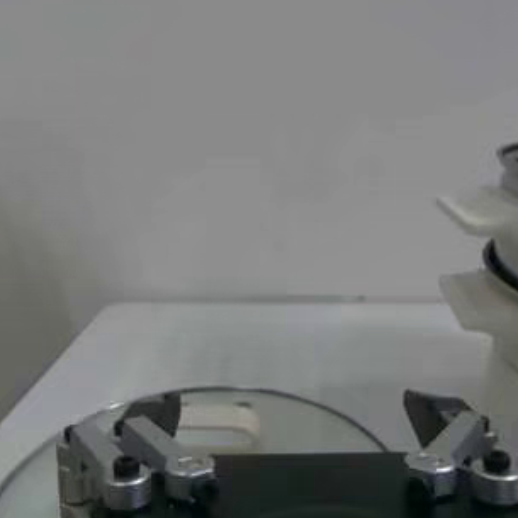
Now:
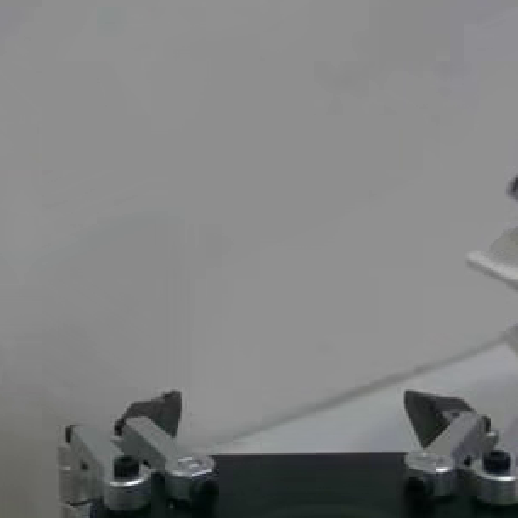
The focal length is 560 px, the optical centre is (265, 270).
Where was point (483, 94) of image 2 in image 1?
[515, 67]
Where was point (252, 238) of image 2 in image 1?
[250, 121]
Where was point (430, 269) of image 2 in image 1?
[401, 212]
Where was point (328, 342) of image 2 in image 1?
[284, 244]
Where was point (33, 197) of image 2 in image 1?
out of view
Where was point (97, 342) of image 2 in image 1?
[69, 165]
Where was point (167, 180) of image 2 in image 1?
[189, 32]
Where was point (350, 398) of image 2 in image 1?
[284, 301]
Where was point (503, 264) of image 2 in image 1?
[465, 210]
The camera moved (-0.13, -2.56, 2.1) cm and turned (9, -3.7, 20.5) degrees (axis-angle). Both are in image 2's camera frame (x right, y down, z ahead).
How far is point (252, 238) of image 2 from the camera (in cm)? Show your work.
Same point in image 1: (250, 121)
Lens distortion: small
Without the rotation = (250, 121) rotated by (-9, 3.7, -20.5) degrees = (251, 218)
Shift in y = 218 - 238 = -20 px
Pixels from centre = 218 - 270 = -52 px
Depth = (focal length * move down - pixels from centre * move ahead) / shift = (560 * (-2.56) - (-52) * 2.1) / (-20) = (-1433.6 - (-109.2)) / (-20) = -1324.4 / (-20) = 66.2 cm
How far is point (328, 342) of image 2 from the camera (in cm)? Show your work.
Same point in image 1: (284, 244)
Lens distortion: small
Without the rotation = (284, 244) rotated by (-9, 3.7, -20.5) degrees = (325, 319)
Shift in y = 319 - 342 = -23 px
Pixels from centre = 319 - 270 = 49 px
Depth = (focal length * move down - pixels from centre * move ahead) / shift = (560 * (-2.56) - 49 * 2.1) / (-23) = (-1433.6 - 102.9) / (-23) = -1536.5 / (-23) = 66.8 cm
